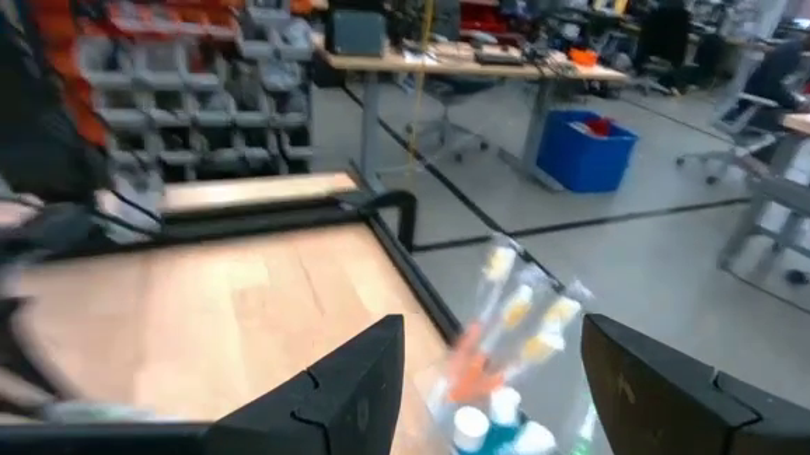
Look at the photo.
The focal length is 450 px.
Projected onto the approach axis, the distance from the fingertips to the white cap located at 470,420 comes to 161 mm.
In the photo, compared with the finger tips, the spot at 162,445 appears lower.
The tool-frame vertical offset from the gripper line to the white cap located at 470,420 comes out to 166 mm down.
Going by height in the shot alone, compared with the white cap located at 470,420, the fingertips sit higher.
